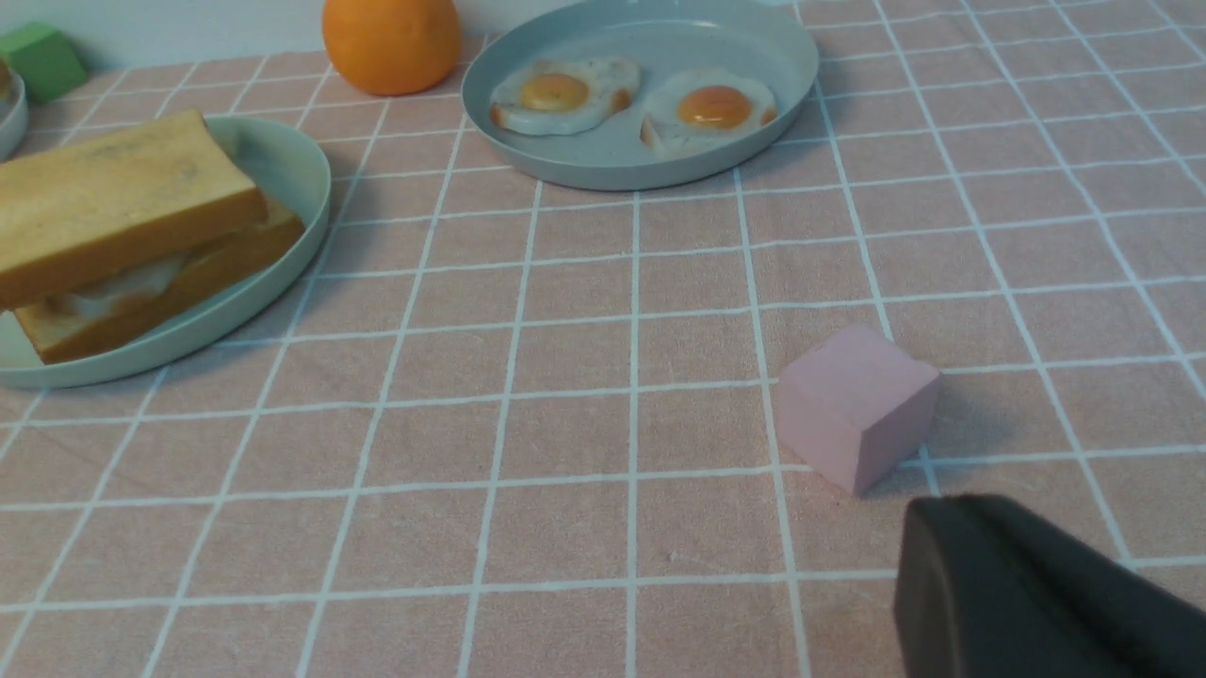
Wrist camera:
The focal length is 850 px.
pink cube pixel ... [853, 404]
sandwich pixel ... [122, 206]
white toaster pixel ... Not visible
